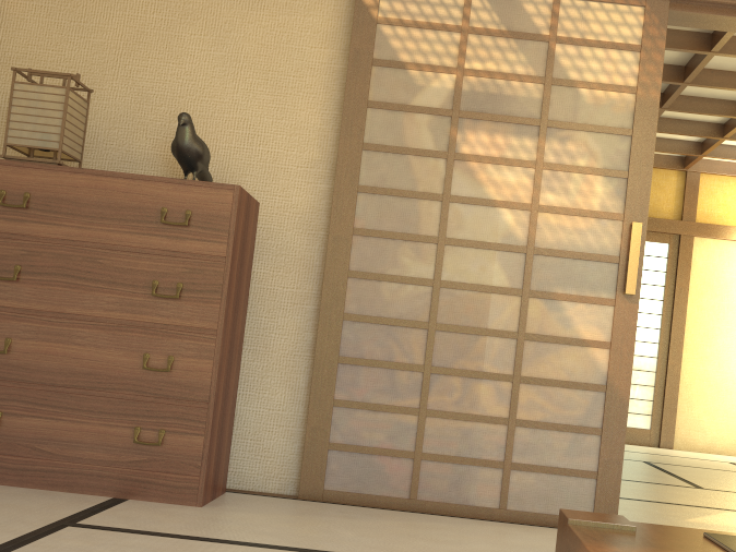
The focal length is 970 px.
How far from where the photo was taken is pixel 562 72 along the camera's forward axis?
4.08 m

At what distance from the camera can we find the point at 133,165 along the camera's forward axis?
4.28 m

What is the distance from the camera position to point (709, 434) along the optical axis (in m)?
9.71

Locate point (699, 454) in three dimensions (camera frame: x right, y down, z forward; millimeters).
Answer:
(3281, 1766, 9322)

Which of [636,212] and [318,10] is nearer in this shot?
[636,212]

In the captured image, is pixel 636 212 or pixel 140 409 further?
pixel 636 212

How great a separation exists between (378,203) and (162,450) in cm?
134

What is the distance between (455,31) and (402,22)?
23 cm

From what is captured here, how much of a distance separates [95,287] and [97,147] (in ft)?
2.96

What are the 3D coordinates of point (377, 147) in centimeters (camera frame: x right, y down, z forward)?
(4, -54, 411)

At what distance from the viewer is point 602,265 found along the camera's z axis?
13.1 ft

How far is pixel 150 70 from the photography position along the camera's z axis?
4.32 metres

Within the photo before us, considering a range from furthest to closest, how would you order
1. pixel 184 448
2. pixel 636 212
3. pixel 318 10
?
pixel 318 10 > pixel 636 212 > pixel 184 448

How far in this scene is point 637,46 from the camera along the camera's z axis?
406 cm

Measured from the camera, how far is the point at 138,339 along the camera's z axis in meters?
3.61

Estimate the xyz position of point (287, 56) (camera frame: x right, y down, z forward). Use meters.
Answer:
(-0.34, -0.95, 4.28)

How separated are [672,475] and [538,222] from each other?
351 centimetres

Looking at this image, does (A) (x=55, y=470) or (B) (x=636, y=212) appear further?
(B) (x=636, y=212)

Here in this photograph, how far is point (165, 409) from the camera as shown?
3.58 meters

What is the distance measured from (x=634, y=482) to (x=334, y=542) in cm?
339

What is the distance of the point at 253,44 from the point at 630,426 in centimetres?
686

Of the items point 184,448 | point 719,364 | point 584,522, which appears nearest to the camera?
point 584,522

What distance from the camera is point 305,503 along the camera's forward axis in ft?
12.7
